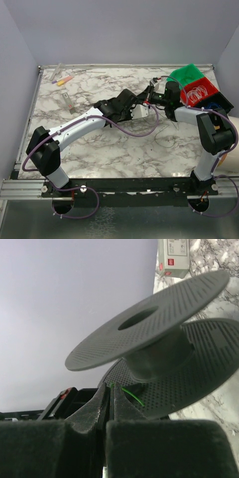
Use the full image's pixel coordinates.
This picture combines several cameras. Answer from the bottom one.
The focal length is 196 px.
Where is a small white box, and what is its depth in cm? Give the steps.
Location: (174, 256)
Endpoints: (158, 258), (189, 258)
Size in pixels = 189 - 158 = 31 px
Physical size ~ 6.3 cm
Depth = focal length * physical size / size in pixels = 196 * 6.3 / 31 = 39.8 cm
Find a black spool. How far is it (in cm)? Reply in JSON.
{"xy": [159, 333], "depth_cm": 13.5}
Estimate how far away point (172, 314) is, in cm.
15.9
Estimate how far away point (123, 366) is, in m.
0.283
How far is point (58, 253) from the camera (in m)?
0.601
